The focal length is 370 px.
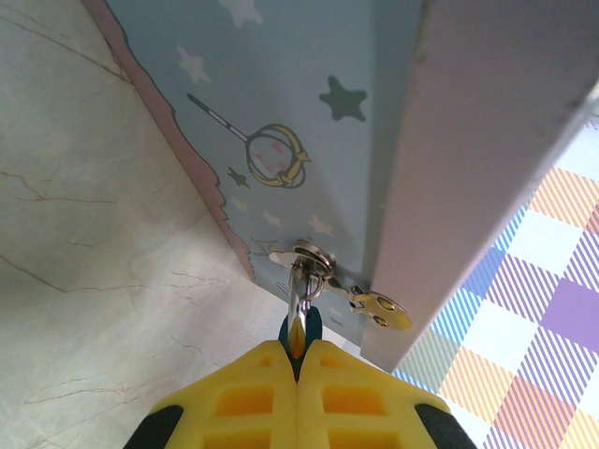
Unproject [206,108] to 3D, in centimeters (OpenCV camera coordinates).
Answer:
(-1.6, -2.2, 6.8)

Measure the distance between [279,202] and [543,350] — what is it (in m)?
0.670

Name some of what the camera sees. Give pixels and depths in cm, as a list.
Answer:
- brass hasp (379,308): 10.0 cm
- small teal-bodied padlock (314,326): 9.3 cm

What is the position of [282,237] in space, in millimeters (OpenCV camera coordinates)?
(-3, 3, 99)

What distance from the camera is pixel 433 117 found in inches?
1.71

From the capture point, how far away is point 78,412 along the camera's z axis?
0.359 ft

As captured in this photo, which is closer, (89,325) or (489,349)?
(89,325)

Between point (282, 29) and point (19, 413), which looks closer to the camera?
point (282, 29)

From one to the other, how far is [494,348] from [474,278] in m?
0.117

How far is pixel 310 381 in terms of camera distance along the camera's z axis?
0.071 meters

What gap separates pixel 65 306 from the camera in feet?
0.291

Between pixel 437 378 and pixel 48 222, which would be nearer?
pixel 48 222

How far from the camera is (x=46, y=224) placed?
0.247ft

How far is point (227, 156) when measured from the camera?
0.260 feet

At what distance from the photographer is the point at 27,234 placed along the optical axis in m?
0.073

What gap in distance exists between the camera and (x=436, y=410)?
0.061m

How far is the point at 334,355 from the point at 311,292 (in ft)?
0.057

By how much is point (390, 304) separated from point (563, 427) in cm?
65.7
